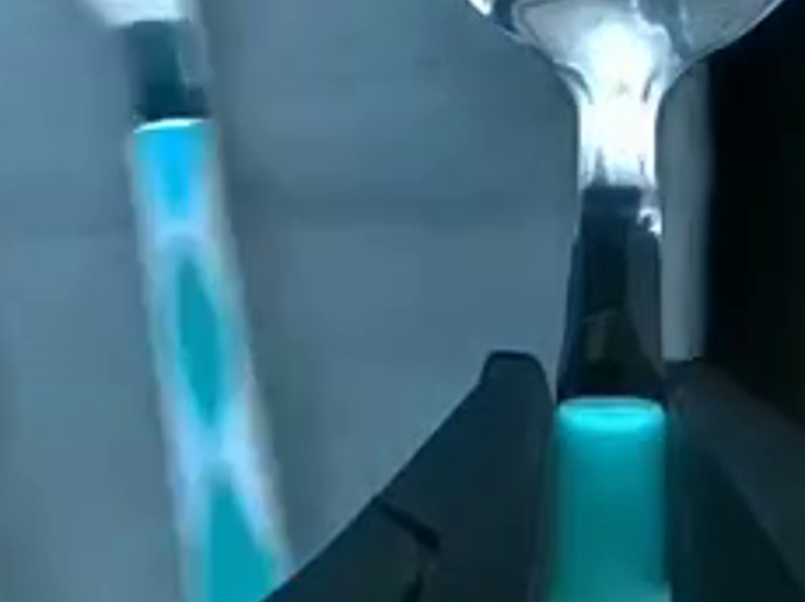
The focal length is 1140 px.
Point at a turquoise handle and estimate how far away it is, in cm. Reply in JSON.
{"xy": [201, 348], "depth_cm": 12.6}
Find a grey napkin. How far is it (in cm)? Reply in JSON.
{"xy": [397, 120], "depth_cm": 12.1}
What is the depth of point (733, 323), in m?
0.126
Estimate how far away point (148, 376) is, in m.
0.131
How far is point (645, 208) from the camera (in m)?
0.101
